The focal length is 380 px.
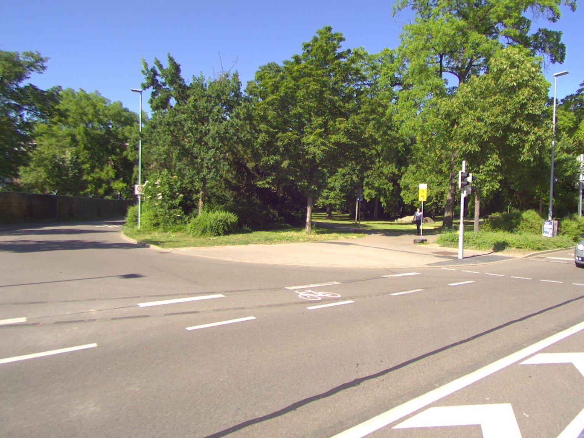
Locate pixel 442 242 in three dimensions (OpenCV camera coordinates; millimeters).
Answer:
(7439, 1131, 18309)

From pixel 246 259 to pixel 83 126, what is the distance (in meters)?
52.5

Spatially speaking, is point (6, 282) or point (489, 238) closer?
point (6, 282)

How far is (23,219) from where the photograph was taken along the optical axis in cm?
3169

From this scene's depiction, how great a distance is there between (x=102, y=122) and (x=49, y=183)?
18.3 metres

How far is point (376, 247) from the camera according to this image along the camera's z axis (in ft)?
52.4

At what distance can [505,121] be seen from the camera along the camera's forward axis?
16621 mm

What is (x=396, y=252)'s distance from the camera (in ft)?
47.7

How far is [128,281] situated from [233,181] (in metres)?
19.8

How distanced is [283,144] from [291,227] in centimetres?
865

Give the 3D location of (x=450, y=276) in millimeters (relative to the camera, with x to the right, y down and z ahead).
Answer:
(4006, 1396, 9363)

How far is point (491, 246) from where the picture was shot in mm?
16149

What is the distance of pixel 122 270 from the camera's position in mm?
9739

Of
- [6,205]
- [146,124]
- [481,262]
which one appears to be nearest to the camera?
[481,262]

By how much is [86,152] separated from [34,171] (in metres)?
12.0

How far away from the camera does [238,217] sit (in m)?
22.8

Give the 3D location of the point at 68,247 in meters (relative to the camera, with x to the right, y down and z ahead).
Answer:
(-8.64, 1.05, 15.22)

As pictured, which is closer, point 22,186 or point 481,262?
point 481,262

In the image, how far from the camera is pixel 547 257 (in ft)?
44.4

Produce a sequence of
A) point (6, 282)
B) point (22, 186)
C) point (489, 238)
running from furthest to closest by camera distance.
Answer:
point (22, 186) > point (489, 238) > point (6, 282)

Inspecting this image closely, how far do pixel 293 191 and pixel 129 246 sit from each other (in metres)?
14.9

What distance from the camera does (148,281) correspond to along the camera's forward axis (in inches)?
328

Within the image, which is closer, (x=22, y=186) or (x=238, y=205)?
(x=238, y=205)
